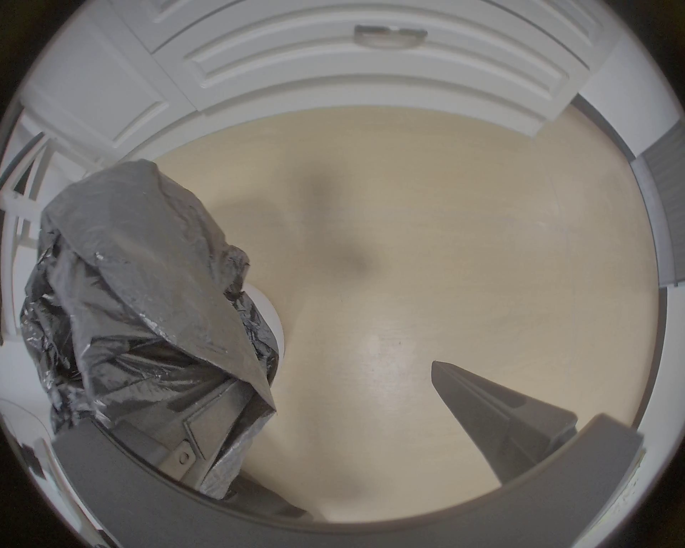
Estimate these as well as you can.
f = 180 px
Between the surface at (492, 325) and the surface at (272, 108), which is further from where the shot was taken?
surface at (272, 108)
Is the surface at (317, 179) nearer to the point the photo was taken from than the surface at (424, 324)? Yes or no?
No.
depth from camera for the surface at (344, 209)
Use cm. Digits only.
28.1
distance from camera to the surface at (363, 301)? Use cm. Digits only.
26.1
